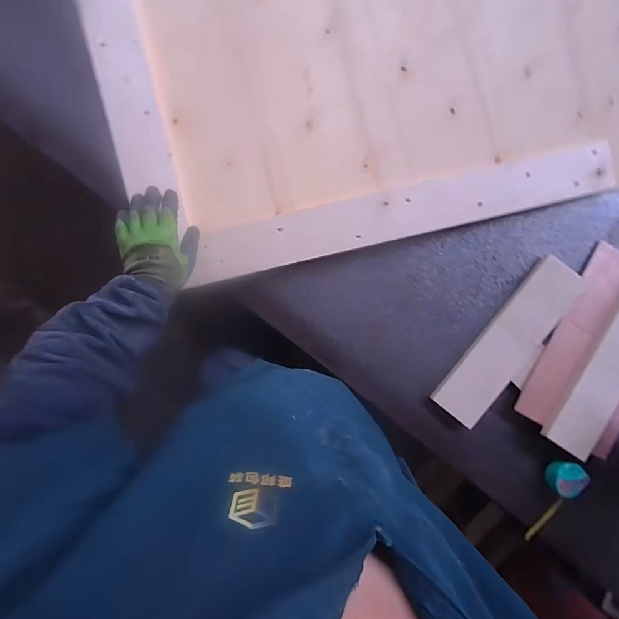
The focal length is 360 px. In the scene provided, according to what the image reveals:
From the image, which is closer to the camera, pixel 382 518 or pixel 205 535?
pixel 205 535

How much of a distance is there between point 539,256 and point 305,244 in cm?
46.2

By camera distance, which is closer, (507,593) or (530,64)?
(507,593)

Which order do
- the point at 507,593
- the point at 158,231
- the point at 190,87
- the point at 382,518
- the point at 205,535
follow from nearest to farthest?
the point at 205,535, the point at 382,518, the point at 507,593, the point at 158,231, the point at 190,87

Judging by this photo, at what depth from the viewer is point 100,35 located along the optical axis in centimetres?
63.8

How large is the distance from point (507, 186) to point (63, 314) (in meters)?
0.745

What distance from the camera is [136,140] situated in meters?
0.642

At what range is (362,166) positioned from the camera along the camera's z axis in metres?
0.670

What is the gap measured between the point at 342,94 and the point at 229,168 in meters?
0.249

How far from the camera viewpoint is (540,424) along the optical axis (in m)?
0.715

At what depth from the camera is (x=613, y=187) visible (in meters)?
0.730

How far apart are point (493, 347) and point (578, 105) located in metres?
0.509

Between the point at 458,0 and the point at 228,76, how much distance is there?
1.557ft

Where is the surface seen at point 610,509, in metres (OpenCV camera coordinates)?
(0.793, 0.527, 0.957)

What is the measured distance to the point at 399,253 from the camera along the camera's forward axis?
2.232 ft

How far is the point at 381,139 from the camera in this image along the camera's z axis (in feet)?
2.205

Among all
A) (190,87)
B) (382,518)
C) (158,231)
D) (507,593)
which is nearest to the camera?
(382,518)

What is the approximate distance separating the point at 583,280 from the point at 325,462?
2.192ft

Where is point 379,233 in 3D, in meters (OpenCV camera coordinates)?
(0.126, -0.137, 0.658)

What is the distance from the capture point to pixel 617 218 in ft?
2.416

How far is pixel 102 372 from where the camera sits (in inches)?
16.48

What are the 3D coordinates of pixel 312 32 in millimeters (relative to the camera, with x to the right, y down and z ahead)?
(5, -513, 673)

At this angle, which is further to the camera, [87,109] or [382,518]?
[87,109]
